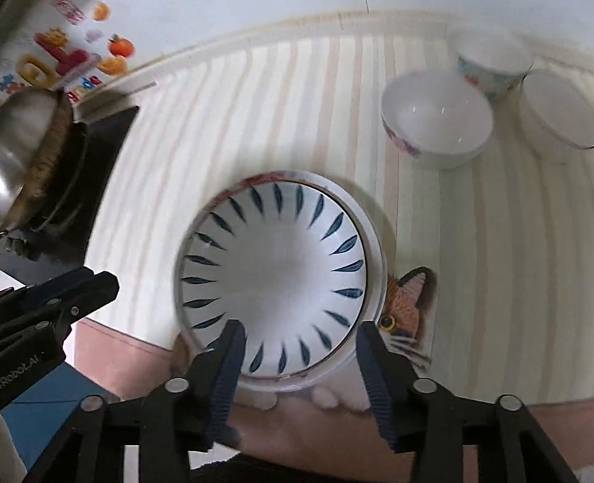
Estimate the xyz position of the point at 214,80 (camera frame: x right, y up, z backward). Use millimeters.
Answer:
(-134, 262, -422)

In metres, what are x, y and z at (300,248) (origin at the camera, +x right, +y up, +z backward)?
(0.003, -0.006, -0.272)

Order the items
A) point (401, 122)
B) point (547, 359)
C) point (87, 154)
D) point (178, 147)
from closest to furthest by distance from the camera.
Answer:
point (547, 359)
point (401, 122)
point (178, 147)
point (87, 154)

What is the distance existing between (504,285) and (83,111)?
88.3 centimetres

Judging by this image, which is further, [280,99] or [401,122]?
[280,99]

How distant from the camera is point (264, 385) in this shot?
9.06 inches

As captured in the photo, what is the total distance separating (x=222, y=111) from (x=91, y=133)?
361 mm

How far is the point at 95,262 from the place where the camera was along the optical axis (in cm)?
38.7

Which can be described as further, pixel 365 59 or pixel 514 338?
pixel 365 59

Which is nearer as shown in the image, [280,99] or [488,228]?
[488,228]

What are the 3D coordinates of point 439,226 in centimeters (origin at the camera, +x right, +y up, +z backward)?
(13.7, 1.5, -26.5)

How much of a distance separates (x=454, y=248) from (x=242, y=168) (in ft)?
0.826

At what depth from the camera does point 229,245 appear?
0.932 ft

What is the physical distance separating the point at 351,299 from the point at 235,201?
0.464 ft

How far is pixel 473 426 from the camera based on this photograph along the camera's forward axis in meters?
0.059

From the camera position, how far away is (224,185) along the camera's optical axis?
34.9 centimetres

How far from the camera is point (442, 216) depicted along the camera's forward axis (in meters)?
0.267

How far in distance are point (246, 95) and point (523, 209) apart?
1.243ft

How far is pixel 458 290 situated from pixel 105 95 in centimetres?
74.0

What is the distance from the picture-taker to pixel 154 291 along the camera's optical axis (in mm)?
335

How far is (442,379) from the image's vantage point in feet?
0.736

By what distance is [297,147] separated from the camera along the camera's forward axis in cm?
33.5

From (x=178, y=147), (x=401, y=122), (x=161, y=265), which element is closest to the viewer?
(x=401, y=122)
